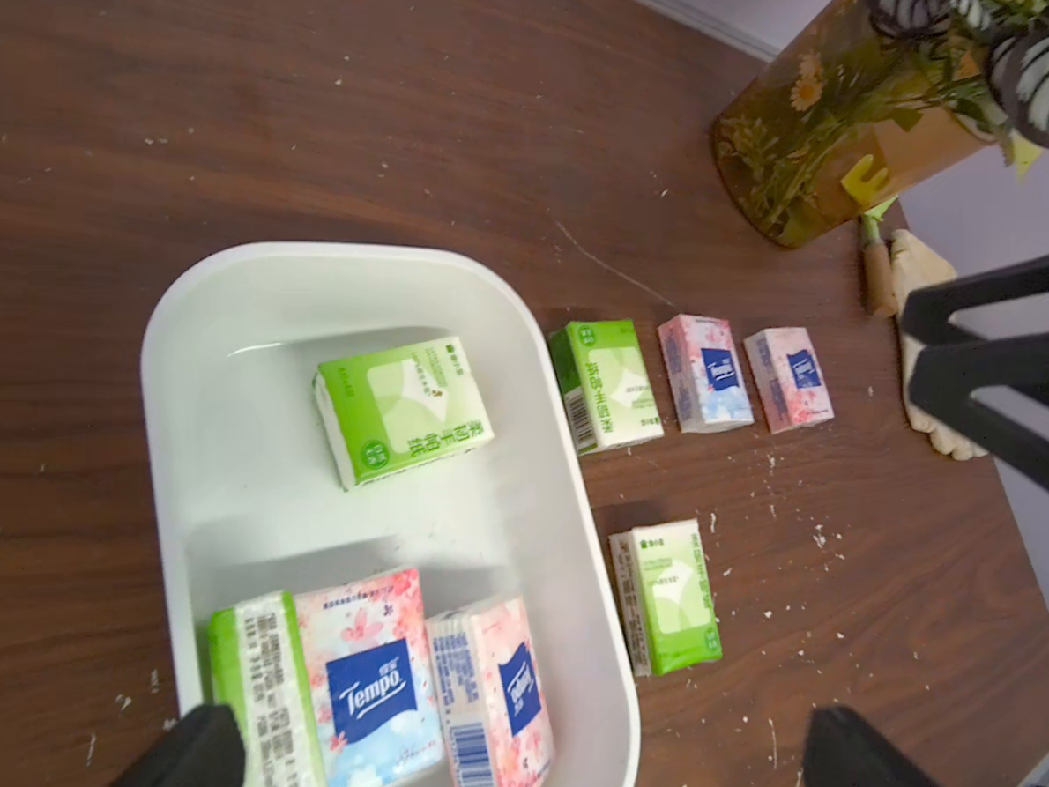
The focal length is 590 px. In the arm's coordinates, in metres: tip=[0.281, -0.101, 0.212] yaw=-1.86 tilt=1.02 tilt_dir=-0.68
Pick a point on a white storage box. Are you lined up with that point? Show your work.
White storage box: at (486, 518)
Where the gripper would land if it went straight down: (317, 697)
Offset right in the picture ≈ 0.086 m
Offset up in the picture ≈ 0.076 m
Picture right, in the arm's axes = (cos(yaw), sin(yaw)) = (cos(-1.86), sin(-1.86)) = (-0.285, -0.958)
Picture up, in the arm's axes = (-sin(yaw), cos(yaw)) = (0.958, -0.285)
Move = offset right × picture right + offset up × picture up = 0.086 × (-0.285, -0.958) + 0.076 × (0.958, -0.285) = (0.048, -0.104) m
Target = tip + move = (0.281, -0.101) + (0.048, -0.104) = (0.329, -0.205) m
Distance to move = √(0.048² + (-0.104)²) = 0.115 m
Lined up (within 0.02 m)? 0.115 ≥ 0.02, so no
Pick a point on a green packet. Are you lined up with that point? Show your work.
Green packet: at (662, 584)
Where the gripper would land if it went straight down: (317, 697)
Offset right in the picture ≈ 0.187 m
Offset up in the picture ≈ 0.049 m
Picture right, in the arm's axes = (cos(yaw), sin(yaw)) = (cos(-1.86), sin(-1.86)) = (-0.285, -0.958)
Picture up, in the arm's axes = (-sin(yaw), cos(yaw)) = (0.958, -0.285)
Move = offset right × picture right + offset up × picture up = 0.187 × (-0.285, -0.958) + 0.049 × (0.958, -0.285) = (-0.006, -0.193) m
Target = tip + move = (0.281, -0.101) + (-0.006, -0.193) = (0.275, -0.294) m
Distance to move = √((-0.006)² + (-0.193)²) = 0.193 m
Lined up (within 0.02 m)? 0.193 ≥ 0.02, so no
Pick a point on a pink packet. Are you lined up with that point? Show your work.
Pink packet: at (497, 731)
Where the gripper would land if it went straight down: (317, 697)
Offset right in the picture ≈ 0.074 m
Offset up in the picture ≈ -0.013 m
Picture right, in the arm's axes = (cos(yaw), sin(yaw)) = (cos(-1.86), sin(-1.86)) = (-0.285, -0.958)
Picture up, in the arm's axes = (-sin(yaw), cos(yaw)) = (0.958, -0.285)
Move = offset right × picture right + offset up × picture up = 0.074 × (-0.285, -0.958) + (-0.013) × (0.958, -0.285) = (-0.034, -0.067) m
Target = tip + move = (0.281, -0.101) + (-0.034, -0.067) = (0.247, -0.168) m
Distance to move = √((-0.034)² + (-0.067)²) = 0.075 m
Lined up (within 0.02 m)? 0.075 ≥ 0.02, so no
